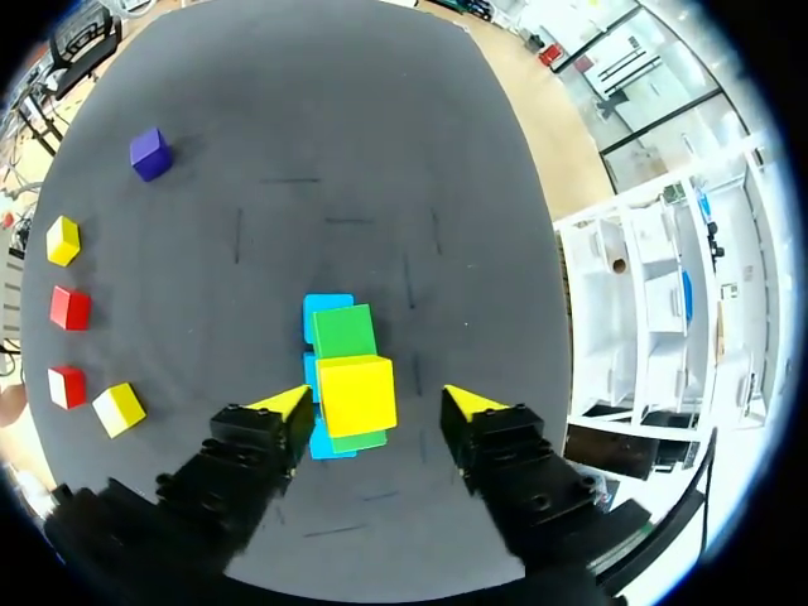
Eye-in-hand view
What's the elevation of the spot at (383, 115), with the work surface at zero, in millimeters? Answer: 0 mm.
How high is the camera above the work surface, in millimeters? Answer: 191 mm.
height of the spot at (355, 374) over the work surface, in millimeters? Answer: 88 mm.
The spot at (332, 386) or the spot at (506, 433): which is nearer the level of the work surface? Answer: The spot at (332, 386).
